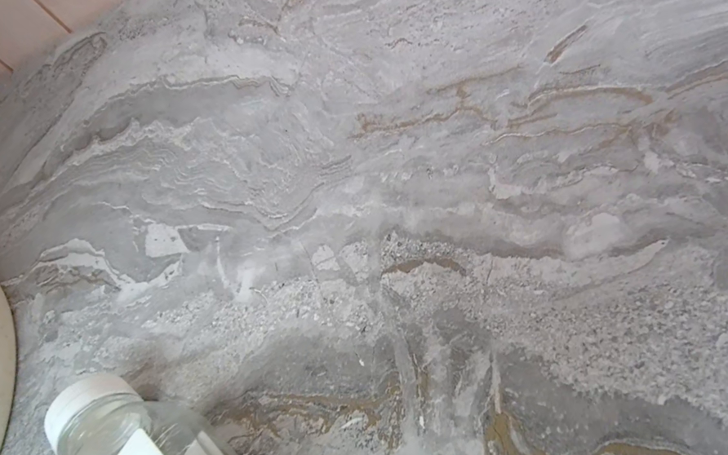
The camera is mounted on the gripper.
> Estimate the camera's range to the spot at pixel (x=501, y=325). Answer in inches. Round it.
9 inches.
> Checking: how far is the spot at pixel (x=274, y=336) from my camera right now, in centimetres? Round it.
26 centimetres.
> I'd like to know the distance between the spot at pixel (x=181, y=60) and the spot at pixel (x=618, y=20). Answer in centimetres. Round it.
27 centimetres.
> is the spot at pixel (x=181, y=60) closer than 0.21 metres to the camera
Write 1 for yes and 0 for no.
0
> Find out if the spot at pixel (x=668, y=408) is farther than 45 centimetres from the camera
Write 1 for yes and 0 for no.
0
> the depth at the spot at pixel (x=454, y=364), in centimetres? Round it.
22 centimetres.
